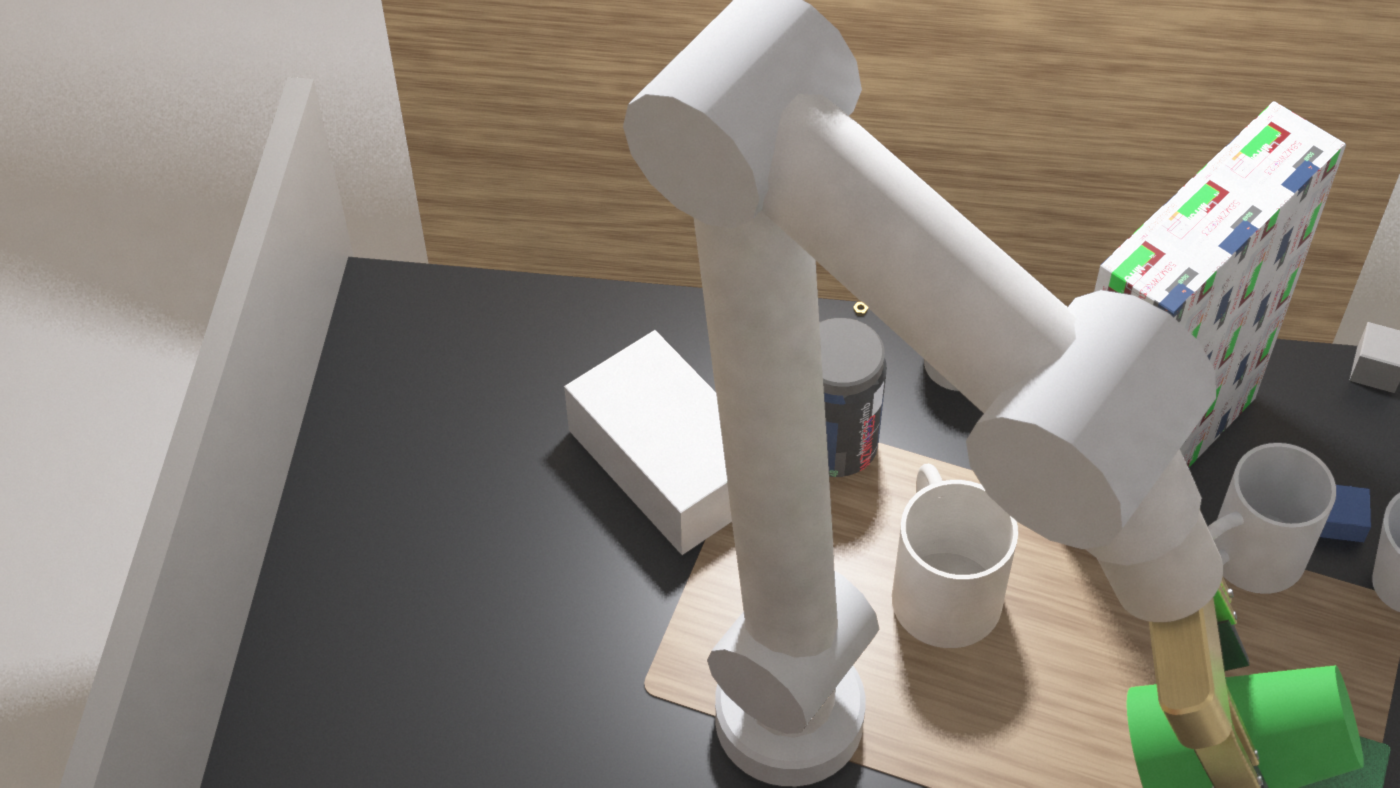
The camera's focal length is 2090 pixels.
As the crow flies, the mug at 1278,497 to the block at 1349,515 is 0.05 m.
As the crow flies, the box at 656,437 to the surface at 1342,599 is 0.51 m.
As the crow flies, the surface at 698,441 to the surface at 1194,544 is 0.60 m.
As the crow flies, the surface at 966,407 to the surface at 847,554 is 0.17 m.
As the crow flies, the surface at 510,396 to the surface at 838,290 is 0.54 m.
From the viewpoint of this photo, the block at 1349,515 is 1.54 m away.
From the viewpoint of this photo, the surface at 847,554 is 1.54 m away.
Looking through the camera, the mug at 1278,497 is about 1.54 m away.
